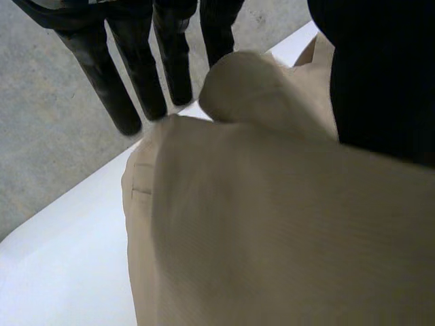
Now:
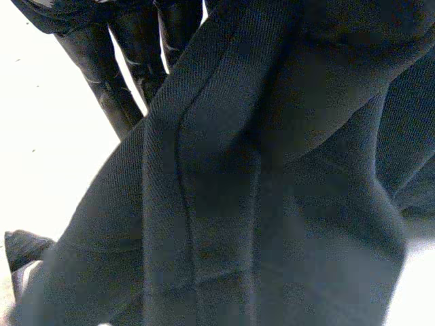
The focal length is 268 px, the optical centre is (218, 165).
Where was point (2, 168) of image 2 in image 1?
[89, 128]
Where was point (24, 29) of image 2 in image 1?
out of view
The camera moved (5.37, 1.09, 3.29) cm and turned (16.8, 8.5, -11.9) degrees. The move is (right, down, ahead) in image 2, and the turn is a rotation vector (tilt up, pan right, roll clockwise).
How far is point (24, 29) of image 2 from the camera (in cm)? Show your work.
Same point in image 1: out of view, so can't triangulate
Depth ≈ 47.2 cm
